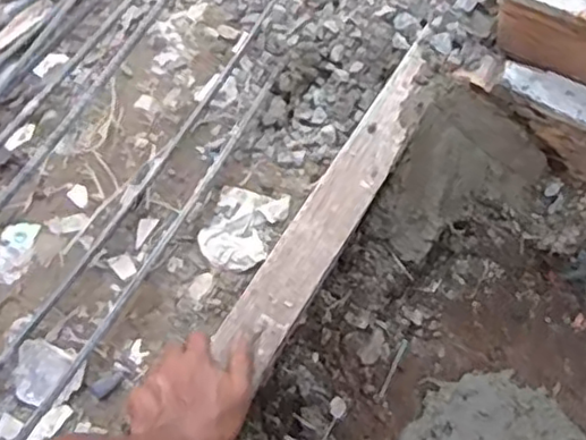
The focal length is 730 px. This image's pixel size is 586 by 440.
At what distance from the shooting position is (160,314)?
2.889ft

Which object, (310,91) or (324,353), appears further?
(310,91)

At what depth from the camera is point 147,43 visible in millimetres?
1066

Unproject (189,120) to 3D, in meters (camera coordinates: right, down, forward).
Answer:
(-0.138, -0.133, 0.986)

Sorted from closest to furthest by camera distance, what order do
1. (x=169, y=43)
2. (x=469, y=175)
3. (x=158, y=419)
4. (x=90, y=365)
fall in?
(x=158, y=419) < (x=90, y=365) < (x=469, y=175) < (x=169, y=43)

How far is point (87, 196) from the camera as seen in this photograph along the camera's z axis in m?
0.95

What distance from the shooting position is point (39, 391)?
2.774 feet

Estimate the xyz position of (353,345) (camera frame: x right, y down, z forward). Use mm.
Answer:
(73, 153, 888)

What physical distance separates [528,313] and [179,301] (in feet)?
1.53

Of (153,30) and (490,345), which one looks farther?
(153,30)

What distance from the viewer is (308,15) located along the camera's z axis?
1038 millimetres

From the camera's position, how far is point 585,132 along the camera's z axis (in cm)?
86.5

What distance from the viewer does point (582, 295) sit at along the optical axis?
0.96m

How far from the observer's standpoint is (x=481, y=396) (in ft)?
3.05

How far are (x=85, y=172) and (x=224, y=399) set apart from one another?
429 millimetres

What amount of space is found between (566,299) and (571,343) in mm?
57

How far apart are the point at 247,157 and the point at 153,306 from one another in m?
0.24

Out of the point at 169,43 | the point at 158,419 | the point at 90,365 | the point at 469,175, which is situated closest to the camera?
the point at 158,419

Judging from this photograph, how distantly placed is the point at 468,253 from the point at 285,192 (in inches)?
10.51

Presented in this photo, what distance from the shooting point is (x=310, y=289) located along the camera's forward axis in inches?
30.34

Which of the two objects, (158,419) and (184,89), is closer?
(158,419)

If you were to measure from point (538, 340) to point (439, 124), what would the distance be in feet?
1.05

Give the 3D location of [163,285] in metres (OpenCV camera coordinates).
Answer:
(-0.157, 0.079, 0.898)
